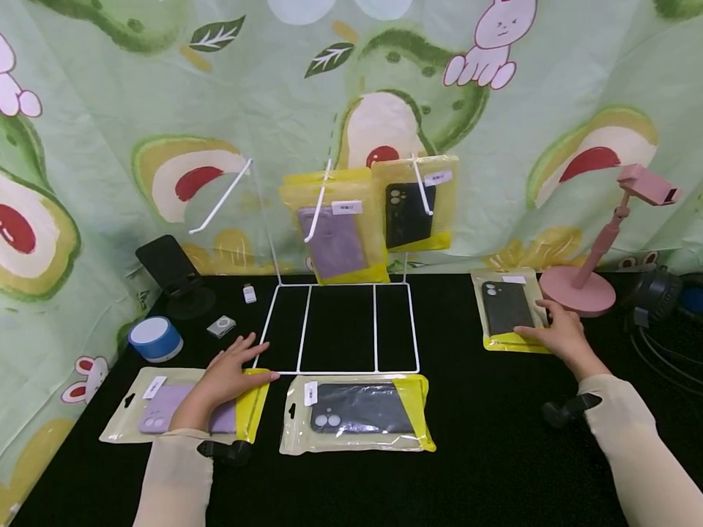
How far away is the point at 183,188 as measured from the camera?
57.3 cm

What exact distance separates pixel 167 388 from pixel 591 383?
1.917 ft

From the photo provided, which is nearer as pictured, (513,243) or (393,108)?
(393,108)

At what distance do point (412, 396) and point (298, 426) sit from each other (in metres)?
0.161

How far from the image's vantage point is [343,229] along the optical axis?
49.5 centimetres

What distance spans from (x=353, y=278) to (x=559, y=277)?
1.285 feet

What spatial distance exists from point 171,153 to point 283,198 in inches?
7.12

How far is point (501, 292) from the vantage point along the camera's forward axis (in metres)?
0.646

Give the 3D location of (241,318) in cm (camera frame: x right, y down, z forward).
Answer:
(-19.5, 10.9, 65.4)

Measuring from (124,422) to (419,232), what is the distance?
609mm

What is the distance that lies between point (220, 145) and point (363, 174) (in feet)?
0.700

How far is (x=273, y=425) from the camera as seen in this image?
48.7 centimetres

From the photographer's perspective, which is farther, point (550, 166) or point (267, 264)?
point (267, 264)

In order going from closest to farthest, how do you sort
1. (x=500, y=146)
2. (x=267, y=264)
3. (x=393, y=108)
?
(x=393, y=108) < (x=500, y=146) < (x=267, y=264)

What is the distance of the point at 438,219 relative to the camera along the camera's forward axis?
1.852 feet

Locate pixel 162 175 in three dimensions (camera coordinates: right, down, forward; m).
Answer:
(-0.280, -0.145, 0.546)

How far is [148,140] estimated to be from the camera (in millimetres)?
498

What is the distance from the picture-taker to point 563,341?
1.610 ft

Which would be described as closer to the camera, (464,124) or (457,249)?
(464,124)

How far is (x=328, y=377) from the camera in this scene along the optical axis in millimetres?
540

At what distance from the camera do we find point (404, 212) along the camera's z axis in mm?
747

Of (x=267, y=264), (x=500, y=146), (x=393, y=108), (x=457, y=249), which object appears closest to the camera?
(x=393, y=108)

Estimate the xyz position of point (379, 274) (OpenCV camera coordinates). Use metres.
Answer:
(0.043, 0.018, 0.549)
